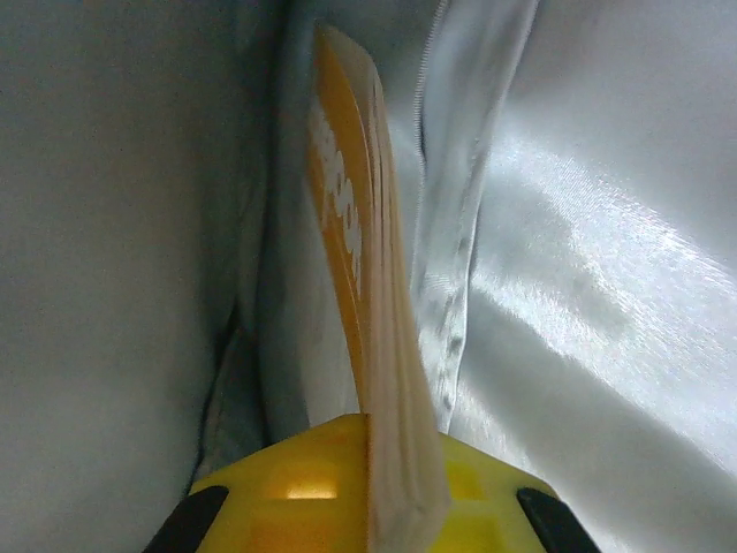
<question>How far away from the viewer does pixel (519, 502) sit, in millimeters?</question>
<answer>60 millimeters</answer>
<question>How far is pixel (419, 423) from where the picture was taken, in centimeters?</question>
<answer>6.7 centimeters</answer>
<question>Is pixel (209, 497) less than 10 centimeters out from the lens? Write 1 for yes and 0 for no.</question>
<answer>1</answer>
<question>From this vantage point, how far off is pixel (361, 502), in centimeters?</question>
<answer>6.2 centimeters</answer>
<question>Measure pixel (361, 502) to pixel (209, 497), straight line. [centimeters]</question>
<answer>2.1 centimeters</answer>
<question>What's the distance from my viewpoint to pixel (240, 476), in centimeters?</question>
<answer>6.7 centimeters</answer>
